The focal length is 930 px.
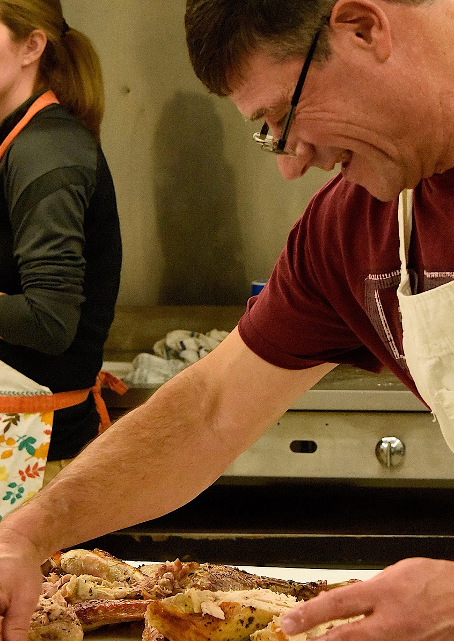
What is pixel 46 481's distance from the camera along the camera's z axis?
238 centimetres

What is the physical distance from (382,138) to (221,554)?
1.55 m

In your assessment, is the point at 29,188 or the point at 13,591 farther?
the point at 29,188

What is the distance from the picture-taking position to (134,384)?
9.44 feet

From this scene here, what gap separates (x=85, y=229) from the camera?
92.7 inches

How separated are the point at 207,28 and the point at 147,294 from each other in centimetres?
263

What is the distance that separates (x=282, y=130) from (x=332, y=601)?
61 centimetres

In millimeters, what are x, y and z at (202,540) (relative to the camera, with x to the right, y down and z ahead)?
(-68, 602, 2565)

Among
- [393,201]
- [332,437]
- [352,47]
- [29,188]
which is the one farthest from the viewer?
[332,437]

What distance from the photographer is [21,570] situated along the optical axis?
4.40 feet

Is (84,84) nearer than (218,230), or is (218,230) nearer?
(84,84)

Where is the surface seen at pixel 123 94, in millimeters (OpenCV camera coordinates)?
(-412, -900, 3732)

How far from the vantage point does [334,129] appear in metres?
1.22

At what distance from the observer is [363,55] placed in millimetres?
1160

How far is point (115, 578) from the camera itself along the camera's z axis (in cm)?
158

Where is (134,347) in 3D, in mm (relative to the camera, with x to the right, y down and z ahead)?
(-359, 104, 3634)

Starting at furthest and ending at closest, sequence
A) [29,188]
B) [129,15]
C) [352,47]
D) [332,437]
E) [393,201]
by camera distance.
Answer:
[129,15] > [332,437] > [29,188] > [393,201] > [352,47]

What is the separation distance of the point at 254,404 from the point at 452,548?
1.10 meters

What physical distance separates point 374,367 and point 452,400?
17.2 inches

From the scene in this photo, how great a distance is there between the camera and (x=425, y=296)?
1265mm

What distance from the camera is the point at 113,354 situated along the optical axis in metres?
3.54

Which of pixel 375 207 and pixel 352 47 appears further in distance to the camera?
pixel 375 207

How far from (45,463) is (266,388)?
908 mm
